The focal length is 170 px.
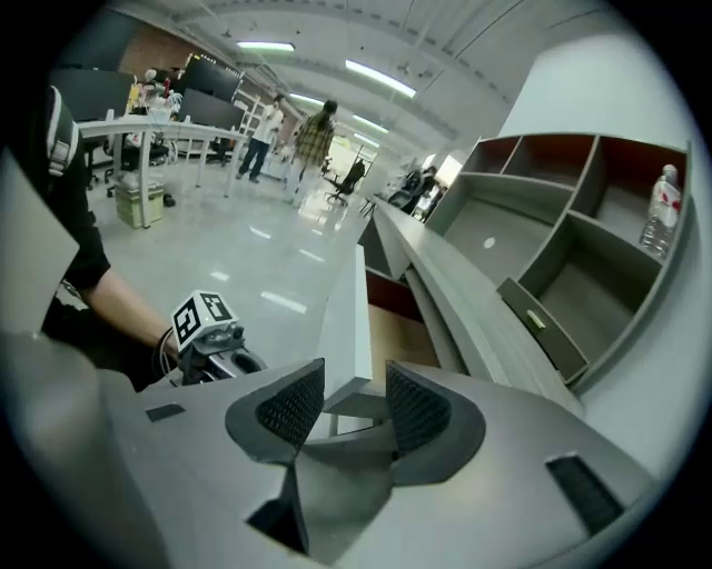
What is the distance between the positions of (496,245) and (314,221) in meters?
2.262

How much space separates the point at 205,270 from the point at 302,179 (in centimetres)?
200.3

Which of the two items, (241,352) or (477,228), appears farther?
(477,228)

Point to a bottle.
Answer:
(665,205)

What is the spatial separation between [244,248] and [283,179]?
3270mm

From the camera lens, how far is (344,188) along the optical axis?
394.6 centimetres

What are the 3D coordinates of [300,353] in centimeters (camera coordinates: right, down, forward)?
(-28.0, 38.1, 79.9)

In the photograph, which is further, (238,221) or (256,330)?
(238,221)

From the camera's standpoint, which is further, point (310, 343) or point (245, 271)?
point (245, 271)

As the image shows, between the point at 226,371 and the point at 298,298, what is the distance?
948 mm

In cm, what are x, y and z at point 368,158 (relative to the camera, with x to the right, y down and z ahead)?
(37.9, -353.3, 428.4)

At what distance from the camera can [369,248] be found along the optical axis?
0.926 m

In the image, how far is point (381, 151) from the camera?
13.484 ft

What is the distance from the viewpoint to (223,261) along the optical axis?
40.09 inches

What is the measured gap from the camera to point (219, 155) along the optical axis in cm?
258.7

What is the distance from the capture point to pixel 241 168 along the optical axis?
2.538 metres

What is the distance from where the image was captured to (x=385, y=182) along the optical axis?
14.891ft

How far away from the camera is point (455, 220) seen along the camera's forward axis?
0.813 meters
